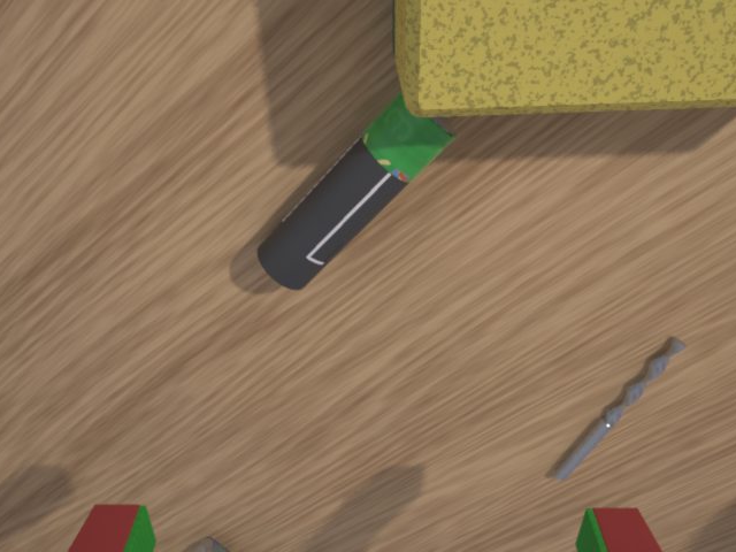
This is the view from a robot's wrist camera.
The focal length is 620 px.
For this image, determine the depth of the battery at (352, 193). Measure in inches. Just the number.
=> 5.0
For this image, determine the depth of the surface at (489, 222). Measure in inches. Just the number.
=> 5.9
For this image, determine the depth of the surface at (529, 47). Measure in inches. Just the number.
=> 3.7
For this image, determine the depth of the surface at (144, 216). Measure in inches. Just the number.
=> 5.7
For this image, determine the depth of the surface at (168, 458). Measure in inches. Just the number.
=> 7.6
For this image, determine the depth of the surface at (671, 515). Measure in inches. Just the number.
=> 8.6
